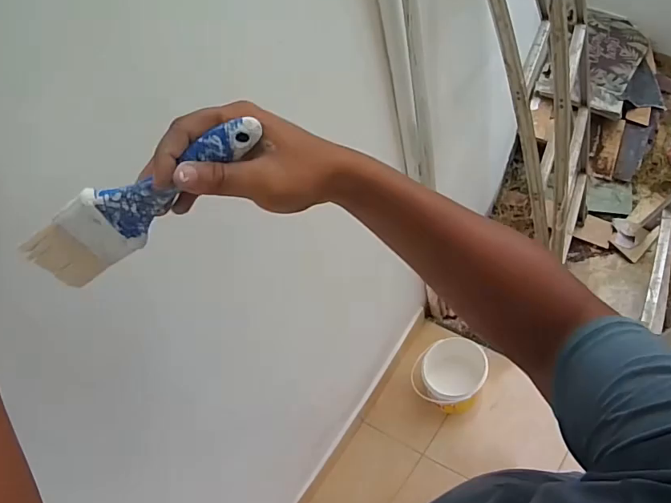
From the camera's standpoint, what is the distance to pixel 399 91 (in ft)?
2.902

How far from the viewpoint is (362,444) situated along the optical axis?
4.699ft

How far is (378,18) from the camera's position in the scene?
763mm

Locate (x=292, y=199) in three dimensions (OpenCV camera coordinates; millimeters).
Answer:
(-27, -33, 313)

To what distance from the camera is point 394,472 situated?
1.410 m

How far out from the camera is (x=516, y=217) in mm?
1934

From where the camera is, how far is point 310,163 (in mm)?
312

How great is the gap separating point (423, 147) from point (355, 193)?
75.8 cm

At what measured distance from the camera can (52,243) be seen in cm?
32.6

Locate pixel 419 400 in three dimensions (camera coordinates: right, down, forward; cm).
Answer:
(25.7, 45.8, 144.9)

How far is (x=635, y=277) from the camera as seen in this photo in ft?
5.289

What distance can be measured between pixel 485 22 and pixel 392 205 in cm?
120.0

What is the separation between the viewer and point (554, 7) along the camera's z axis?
2.636 feet

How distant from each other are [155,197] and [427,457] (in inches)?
54.09

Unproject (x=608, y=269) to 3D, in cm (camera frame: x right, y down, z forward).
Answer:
(104.3, 9.0, 168.1)
